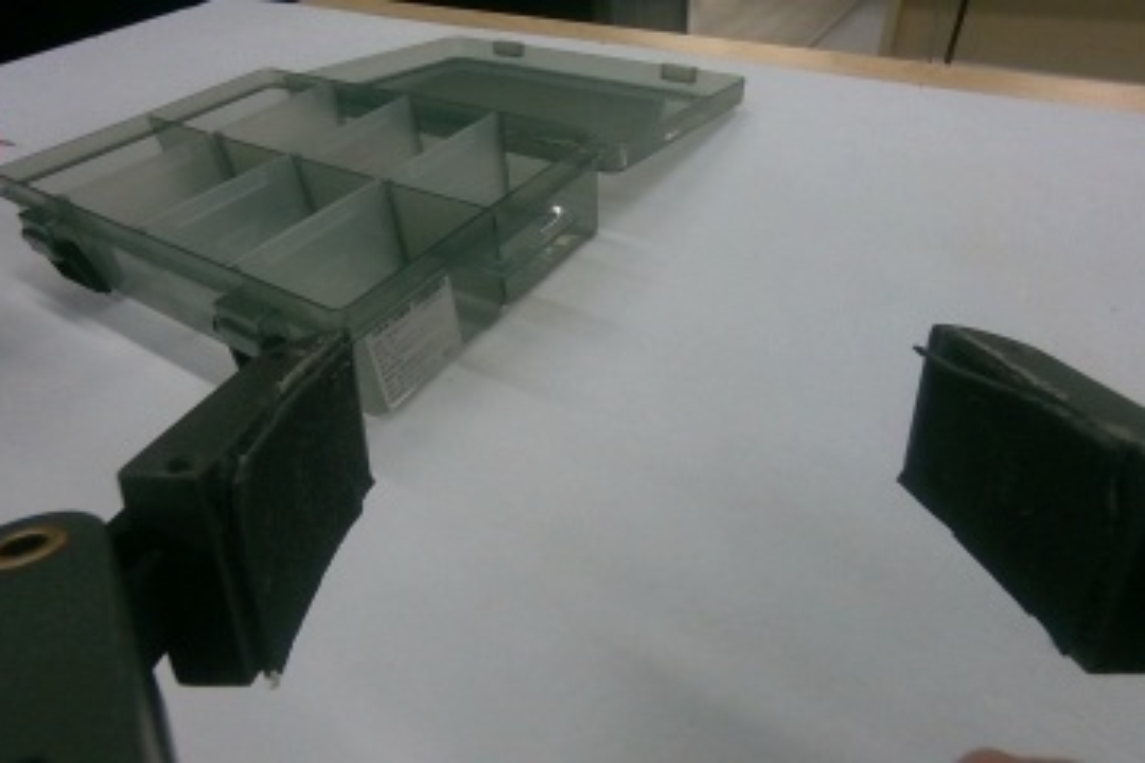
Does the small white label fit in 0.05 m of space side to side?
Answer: yes
